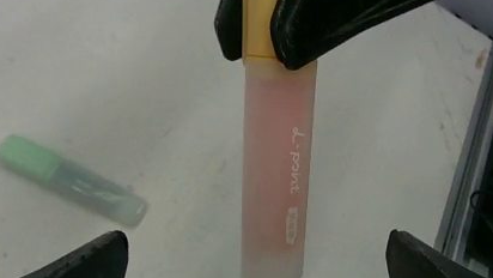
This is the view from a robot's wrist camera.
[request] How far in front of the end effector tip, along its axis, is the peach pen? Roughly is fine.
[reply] 1 inch.
